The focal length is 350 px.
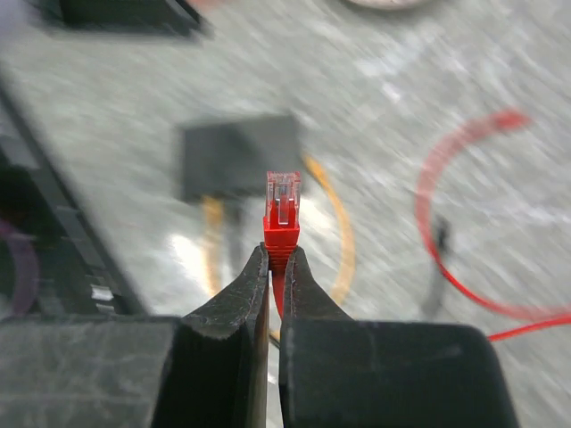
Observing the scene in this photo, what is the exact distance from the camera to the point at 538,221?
0.396 meters

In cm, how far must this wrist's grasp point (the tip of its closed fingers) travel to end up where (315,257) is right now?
27.1

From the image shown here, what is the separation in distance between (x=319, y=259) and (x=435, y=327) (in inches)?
15.11

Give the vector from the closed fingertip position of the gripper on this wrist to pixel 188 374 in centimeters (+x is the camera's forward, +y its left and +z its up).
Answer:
(-10.9, 0.6, 0.0)

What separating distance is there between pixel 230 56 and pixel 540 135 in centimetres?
41.5

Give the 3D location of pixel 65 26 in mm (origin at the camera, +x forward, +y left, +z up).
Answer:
(202, 132, 108)

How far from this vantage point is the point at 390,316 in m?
0.391

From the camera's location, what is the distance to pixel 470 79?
44.7 cm

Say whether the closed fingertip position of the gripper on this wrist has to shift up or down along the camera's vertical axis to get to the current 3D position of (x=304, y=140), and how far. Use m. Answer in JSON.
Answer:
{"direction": "up", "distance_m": 0.111}

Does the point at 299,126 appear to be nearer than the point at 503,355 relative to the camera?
No

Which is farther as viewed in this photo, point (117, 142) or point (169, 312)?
point (117, 142)

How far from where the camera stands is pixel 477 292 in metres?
0.386

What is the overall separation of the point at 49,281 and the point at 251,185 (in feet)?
0.951

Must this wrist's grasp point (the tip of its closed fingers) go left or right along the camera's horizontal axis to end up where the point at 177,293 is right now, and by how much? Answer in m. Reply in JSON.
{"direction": "left", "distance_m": 0.133}

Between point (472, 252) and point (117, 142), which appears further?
point (117, 142)

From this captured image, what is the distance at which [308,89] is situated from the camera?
0.470 m

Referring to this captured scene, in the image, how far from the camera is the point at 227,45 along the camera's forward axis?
0.502m

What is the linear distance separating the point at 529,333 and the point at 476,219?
131 millimetres

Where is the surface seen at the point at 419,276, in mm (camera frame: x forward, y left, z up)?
(397, -145, -73)

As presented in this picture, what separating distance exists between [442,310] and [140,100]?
18.94 inches

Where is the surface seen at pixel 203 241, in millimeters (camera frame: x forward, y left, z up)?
(437, 110, -36)

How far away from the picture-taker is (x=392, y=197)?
422 mm

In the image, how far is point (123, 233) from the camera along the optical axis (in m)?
0.453

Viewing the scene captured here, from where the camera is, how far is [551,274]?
1.252ft

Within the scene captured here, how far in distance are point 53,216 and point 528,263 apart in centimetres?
59.6
